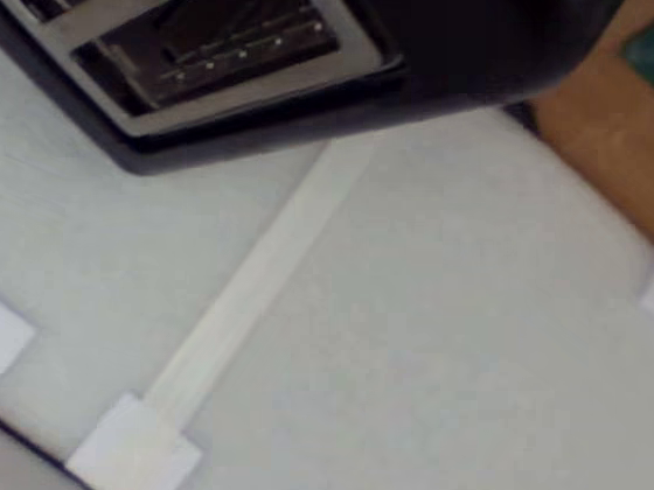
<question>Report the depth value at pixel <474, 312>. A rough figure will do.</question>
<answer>29 in, roughly.</answer>
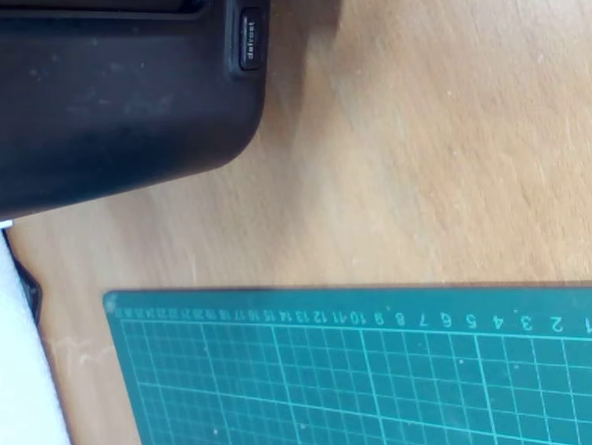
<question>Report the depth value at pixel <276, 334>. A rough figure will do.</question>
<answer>16 in, roughly.</answer>
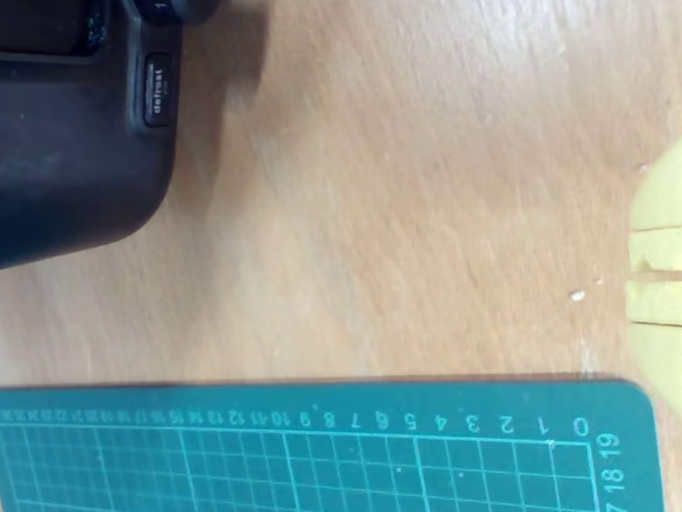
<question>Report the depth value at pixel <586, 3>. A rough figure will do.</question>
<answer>10 in, roughly.</answer>
